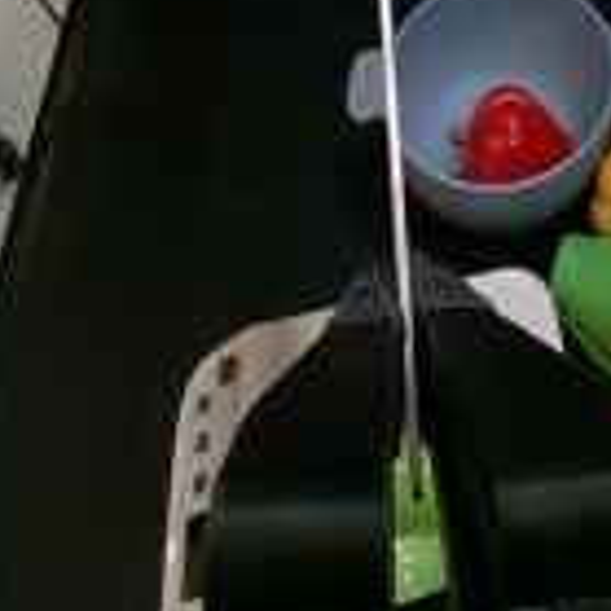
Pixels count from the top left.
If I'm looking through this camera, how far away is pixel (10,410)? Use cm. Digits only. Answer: 37.8
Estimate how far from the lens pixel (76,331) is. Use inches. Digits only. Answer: 15.4
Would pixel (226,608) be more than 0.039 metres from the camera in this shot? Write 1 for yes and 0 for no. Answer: 1
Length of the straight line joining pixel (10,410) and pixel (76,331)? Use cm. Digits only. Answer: 4.3
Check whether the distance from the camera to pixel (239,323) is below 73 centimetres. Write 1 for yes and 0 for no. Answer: 1
